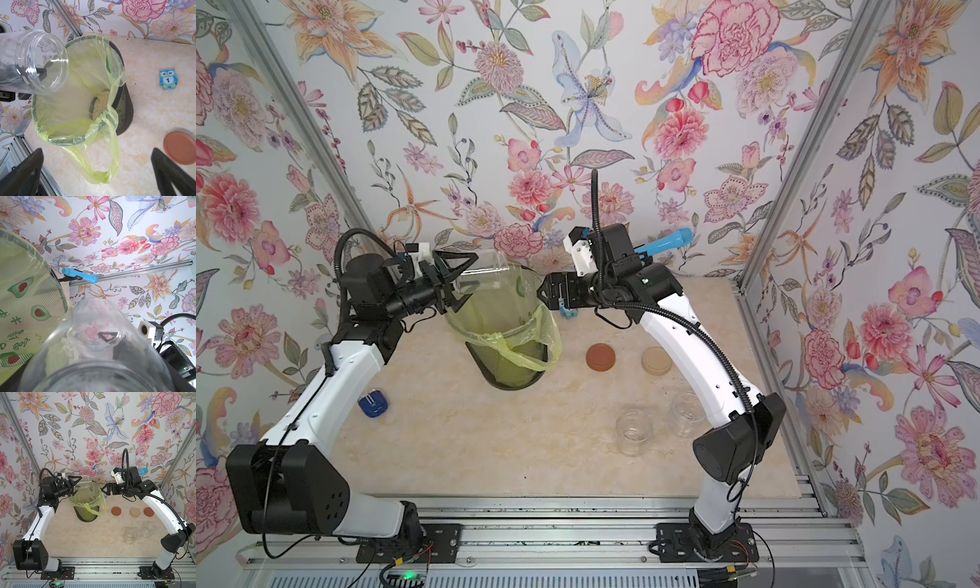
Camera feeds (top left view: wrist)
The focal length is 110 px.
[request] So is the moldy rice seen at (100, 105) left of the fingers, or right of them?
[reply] Right
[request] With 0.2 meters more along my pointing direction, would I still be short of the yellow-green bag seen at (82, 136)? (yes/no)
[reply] No
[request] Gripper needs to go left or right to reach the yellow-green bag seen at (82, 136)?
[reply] Left
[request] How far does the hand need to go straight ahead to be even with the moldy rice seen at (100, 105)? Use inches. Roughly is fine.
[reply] Roughly 13 inches
